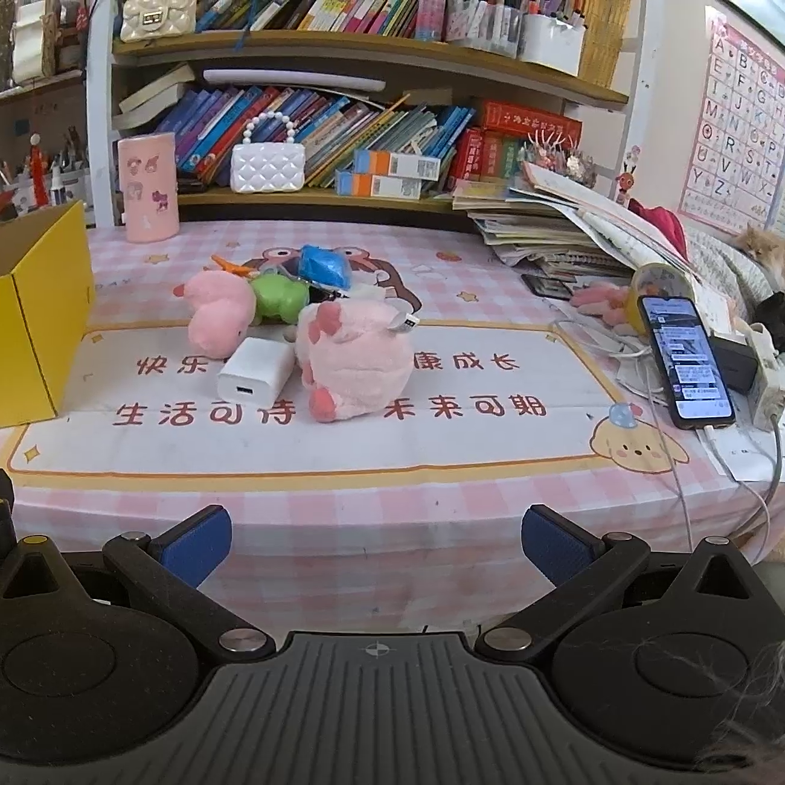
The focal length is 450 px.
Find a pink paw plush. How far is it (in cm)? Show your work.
Location: (357, 357)
Edges: (342, 299), (368, 412)
Size in pixels = √((368 − 342)² + (412 − 299)²) = 116 px
Actual size ≈ 8.1 cm
Depth = focal length × actual size / size in pixels = 450 × 8.1 / 116 = 31.4 cm
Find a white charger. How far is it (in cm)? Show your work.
Location: (256, 372)
Edges: (223, 364), (288, 379)
Size in pixels = √((288 − 223)² + (379 − 364)²) = 67 px
Actual size ≈ 4.9 cm
Depth = focal length × actual size / size in pixels = 450 × 4.9 / 67 = 32.9 cm
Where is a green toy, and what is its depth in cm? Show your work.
Location: (280, 297)
Edges: (278, 272), (278, 322)
Size in pixels = 322 − 272 = 50 px
Actual size ≈ 4.7 cm
Depth = focal length × actual size / size in pixels = 450 × 4.7 / 50 = 42.3 cm
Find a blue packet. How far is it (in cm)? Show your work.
Location: (324, 266)
Edges: (298, 262), (351, 273)
Size in pixels = √((351 − 298)² + (273 − 262)²) = 54 px
Actual size ≈ 5.2 cm
Depth = focal length × actual size / size in pixels = 450 × 5.2 / 54 = 43.3 cm
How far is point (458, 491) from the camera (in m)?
0.278
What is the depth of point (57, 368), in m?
0.294
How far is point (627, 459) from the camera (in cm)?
31.5
